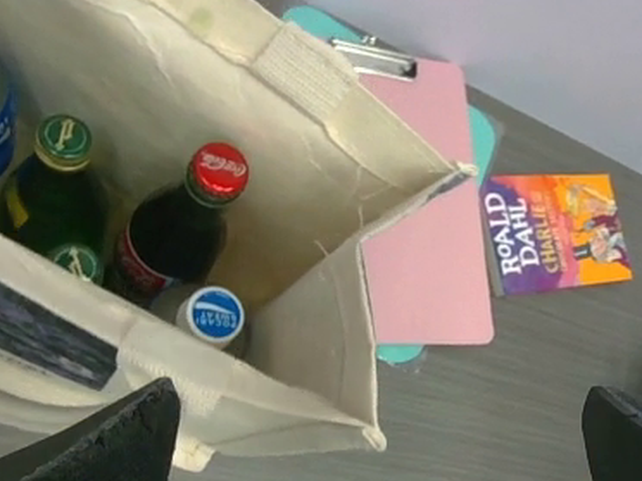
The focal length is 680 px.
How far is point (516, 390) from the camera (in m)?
0.682
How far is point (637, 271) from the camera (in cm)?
81.5
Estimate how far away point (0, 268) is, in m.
0.223
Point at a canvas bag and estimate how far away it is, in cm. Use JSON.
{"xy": [118, 31], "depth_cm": 29.5}
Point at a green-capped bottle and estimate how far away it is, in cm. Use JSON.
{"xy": [52, 197], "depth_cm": 37.9}
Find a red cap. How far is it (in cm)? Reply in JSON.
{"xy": [218, 166], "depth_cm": 31.7}
